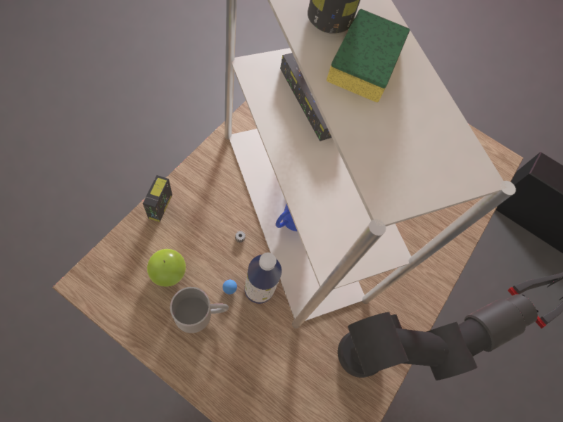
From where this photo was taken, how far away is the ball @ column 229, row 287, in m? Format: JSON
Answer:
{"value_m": 0.916}
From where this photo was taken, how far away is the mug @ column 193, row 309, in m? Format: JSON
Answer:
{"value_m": 0.913}
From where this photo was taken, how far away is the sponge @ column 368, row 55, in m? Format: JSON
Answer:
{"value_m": 0.507}
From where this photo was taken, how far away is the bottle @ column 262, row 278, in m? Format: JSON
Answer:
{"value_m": 0.802}
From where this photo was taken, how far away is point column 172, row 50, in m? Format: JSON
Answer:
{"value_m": 2.057}
